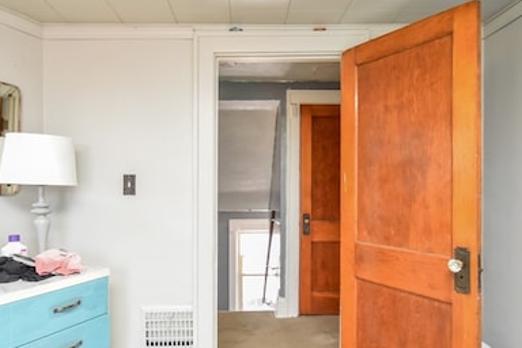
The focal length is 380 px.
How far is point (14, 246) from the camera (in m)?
1.83
